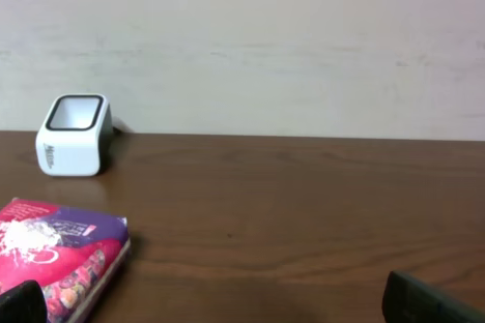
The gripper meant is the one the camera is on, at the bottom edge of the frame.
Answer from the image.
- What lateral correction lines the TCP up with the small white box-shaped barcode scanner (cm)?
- 18.6 cm to the left
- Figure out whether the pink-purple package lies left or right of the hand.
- left
